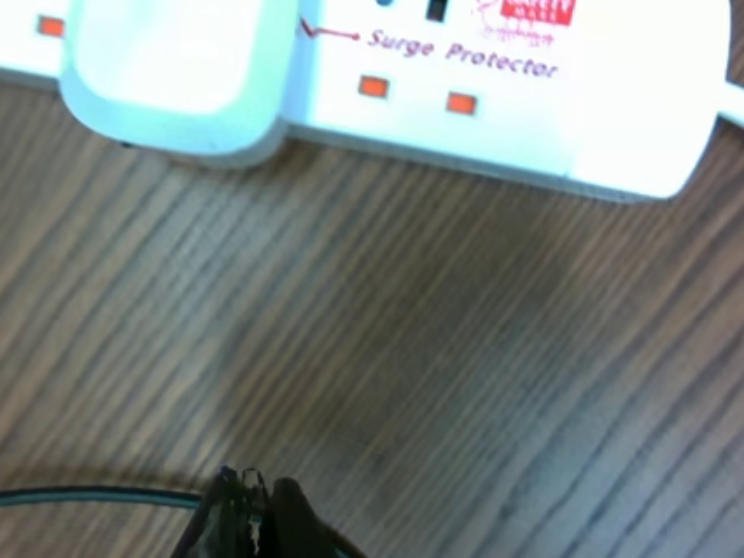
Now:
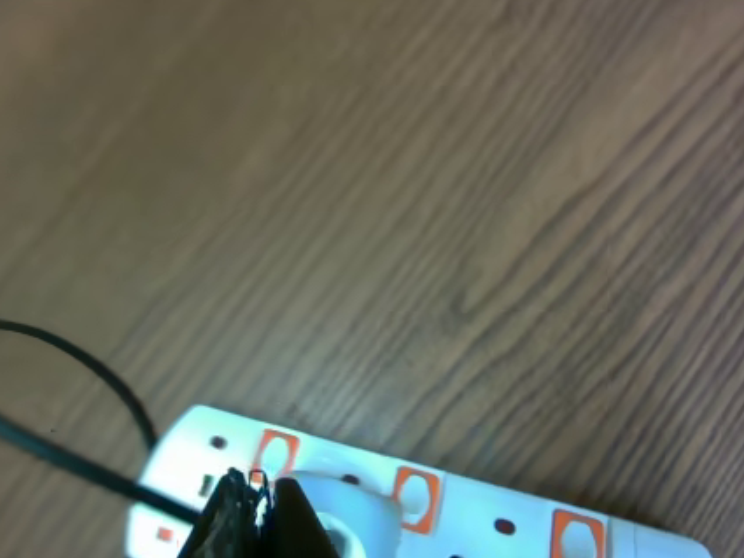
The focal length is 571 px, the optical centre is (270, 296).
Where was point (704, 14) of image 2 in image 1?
out of view
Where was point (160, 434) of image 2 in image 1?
out of view
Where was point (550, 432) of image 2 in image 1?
out of view
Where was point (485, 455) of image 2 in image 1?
out of view
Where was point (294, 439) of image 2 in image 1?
out of view
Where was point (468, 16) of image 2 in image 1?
out of view
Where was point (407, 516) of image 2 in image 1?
out of view
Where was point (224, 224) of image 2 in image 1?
out of view
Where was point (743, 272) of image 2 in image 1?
out of view
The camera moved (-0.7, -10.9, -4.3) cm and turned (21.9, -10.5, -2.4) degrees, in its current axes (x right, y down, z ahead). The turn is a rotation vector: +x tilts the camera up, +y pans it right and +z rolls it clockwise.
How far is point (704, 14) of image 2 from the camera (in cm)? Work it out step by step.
In image 1: out of view, so can't triangulate
Depth ≈ 25.6 cm
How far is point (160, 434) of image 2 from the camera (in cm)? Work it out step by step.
In image 1: out of view, so can't triangulate
Depth ≈ 26.3 cm
